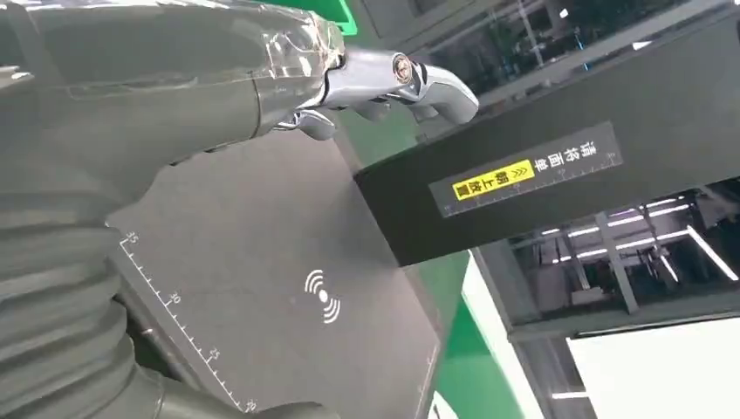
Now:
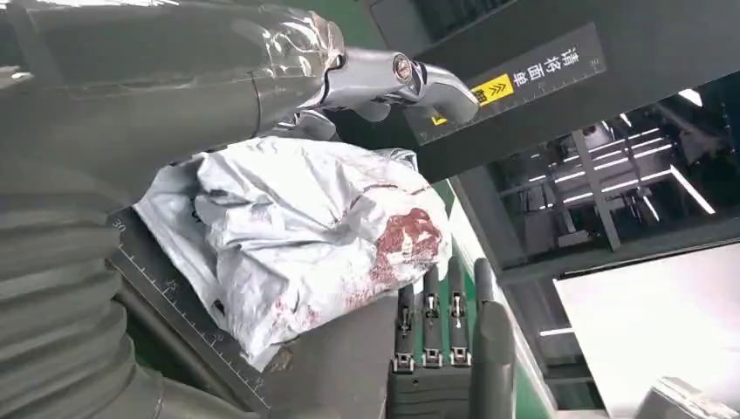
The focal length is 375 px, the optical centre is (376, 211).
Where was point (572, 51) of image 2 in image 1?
[590, 145]
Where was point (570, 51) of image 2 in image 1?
[588, 144]
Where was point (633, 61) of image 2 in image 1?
[648, 156]
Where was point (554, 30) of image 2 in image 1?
[574, 124]
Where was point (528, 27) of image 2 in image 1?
[549, 120]
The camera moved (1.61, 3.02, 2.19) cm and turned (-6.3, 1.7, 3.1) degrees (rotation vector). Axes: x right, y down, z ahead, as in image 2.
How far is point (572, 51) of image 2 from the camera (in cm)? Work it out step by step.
In image 1: (590, 145)
Lens distortion: small
Without the rotation = (590, 145) rotated by (6.3, -1.7, -3.1) degrees = (576, 91)
Shift in y = 91 - 51 = 40 px
Pixels from centre = 91 - 211 = -120 px
Depth = (focal length * move down - pixels from centre * move ahead) / shift = (375 * 3.02 - (-120) * 2.19) / 40 = (1132.5 - (-262.8)) / 40 = 1395.3 / 40 = 34.9 cm
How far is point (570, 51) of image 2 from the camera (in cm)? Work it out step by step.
In image 1: (588, 144)
Lens distortion: small
Without the rotation = (588, 144) rotated by (6.3, -1.7, -3.1) degrees = (574, 91)
Shift in y = 91 - 51 = 40 px
Pixels from centre = 91 - 211 = -120 px
Depth = (focal length * move down - pixels from centre * move ahead) / shift = (375 * 3.02 - (-120) * 2.19) / 40 = (1132.5 - (-262.8)) / 40 = 1395.3 / 40 = 34.9 cm
